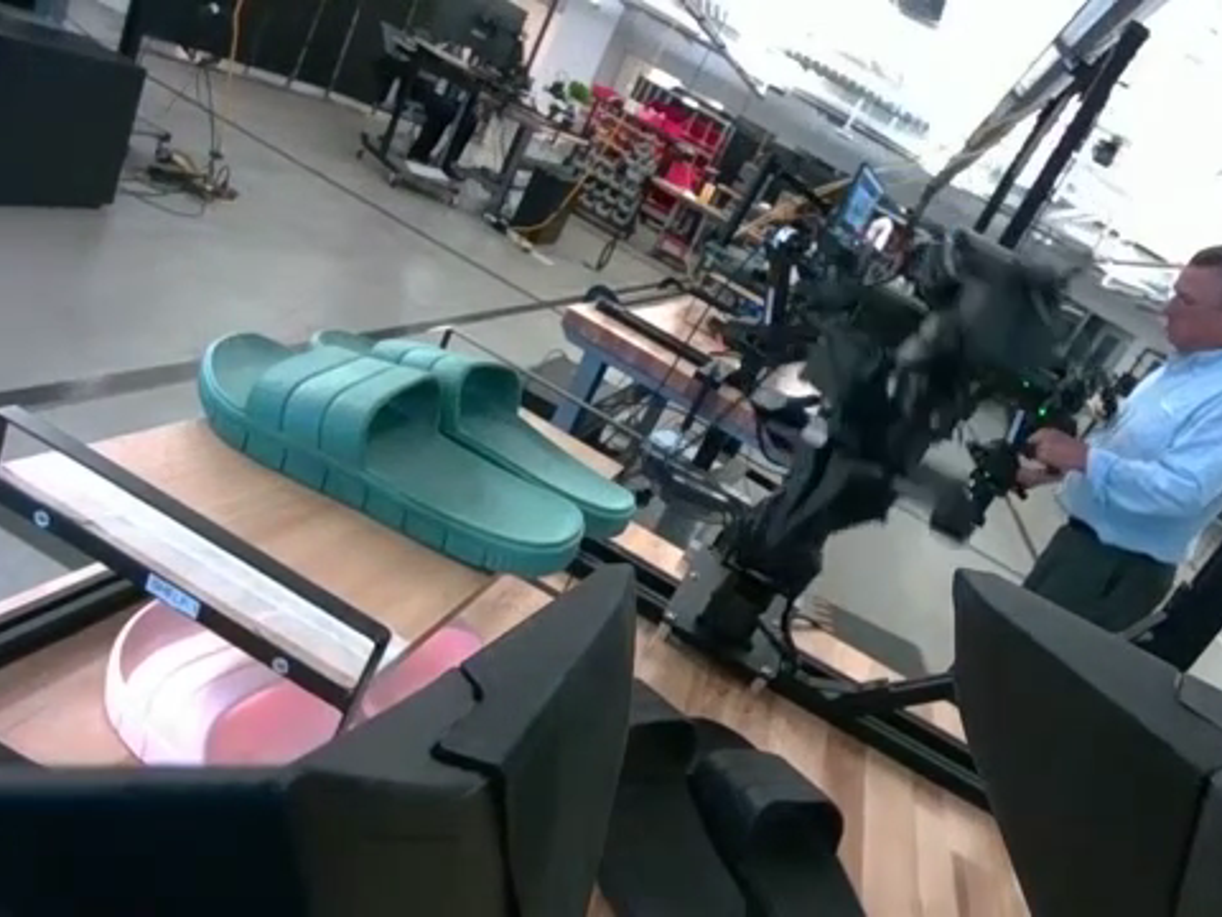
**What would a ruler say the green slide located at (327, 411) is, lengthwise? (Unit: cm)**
25.2 centimeters, roughly.

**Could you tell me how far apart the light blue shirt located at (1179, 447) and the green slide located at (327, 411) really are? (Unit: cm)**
~180.8 centimeters

